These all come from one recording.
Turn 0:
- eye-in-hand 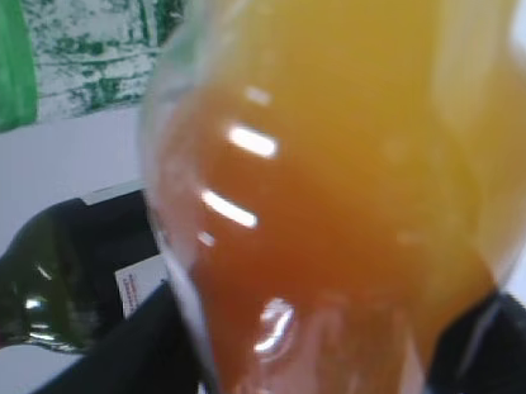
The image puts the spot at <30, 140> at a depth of 39 cm.
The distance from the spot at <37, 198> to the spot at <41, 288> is 19 cm.
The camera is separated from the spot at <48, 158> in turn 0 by 40 cm.
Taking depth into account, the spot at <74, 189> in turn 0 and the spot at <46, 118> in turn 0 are 26 cm apart.
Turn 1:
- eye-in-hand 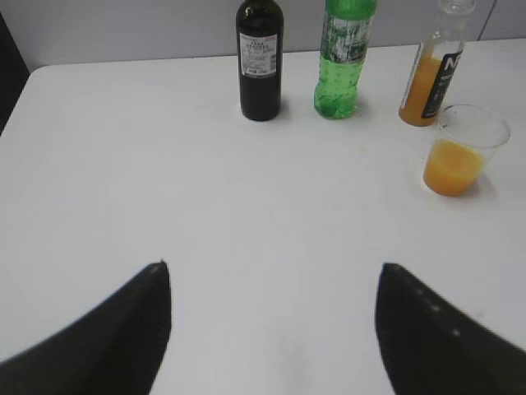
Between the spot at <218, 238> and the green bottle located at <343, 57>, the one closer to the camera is the spot at <218, 238>.
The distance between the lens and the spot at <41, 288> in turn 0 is 23 cm.
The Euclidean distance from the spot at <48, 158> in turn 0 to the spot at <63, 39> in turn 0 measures 26 cm.
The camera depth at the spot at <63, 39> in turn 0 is 16 cm.
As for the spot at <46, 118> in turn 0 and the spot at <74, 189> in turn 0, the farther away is the spot at <74, 189> in turn 0.
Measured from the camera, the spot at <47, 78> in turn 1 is 65 cm away.
